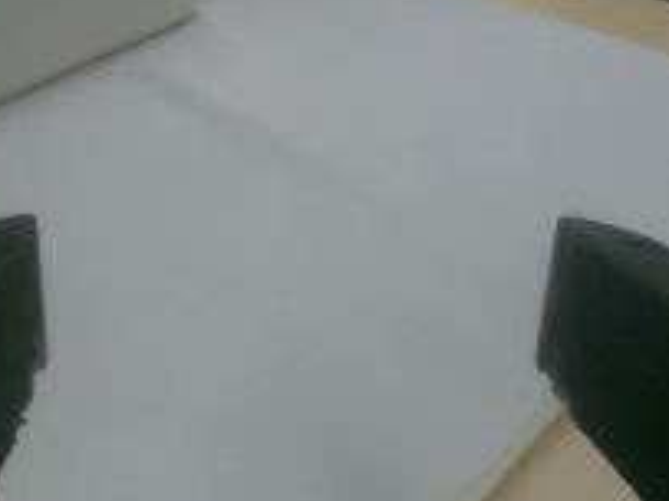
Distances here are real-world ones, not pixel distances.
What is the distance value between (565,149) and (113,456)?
0.23 meters

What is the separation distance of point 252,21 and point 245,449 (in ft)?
0.96

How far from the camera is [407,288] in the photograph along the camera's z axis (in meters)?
0.28

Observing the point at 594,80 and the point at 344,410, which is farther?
the point at 594,80

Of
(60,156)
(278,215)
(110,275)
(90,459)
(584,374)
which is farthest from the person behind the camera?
(60,156)

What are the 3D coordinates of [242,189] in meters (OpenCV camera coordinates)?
(-0.042, -0.028, 0.319)

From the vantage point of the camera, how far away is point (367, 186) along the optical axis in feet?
1.04

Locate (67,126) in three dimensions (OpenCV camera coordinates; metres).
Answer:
(-0.140, -0.065, 0.359)

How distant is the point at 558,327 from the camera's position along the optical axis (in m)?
0.10

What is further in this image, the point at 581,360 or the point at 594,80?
the point at 594,80

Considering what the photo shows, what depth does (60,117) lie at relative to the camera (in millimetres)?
366

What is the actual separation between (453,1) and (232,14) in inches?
5.32

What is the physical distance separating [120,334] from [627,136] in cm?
23.8

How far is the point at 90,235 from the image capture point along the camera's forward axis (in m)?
0.30

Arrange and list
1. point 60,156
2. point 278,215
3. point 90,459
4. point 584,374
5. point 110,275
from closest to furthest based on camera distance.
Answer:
1. point 584,374
2. point 90,459
3. point 110,275
4. point 278,215
5. point 60,156

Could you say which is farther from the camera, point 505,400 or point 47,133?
point 47,133

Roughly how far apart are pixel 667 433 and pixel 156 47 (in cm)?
38.7

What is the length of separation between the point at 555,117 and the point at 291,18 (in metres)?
0.17

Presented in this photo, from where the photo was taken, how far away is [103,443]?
22.9cm

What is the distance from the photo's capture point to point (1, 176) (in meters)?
0.33

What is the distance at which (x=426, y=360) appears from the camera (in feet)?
0.83

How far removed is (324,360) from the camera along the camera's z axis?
0.25m

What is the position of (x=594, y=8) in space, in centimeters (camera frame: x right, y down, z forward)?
(16.3, -15.4, 47.2)
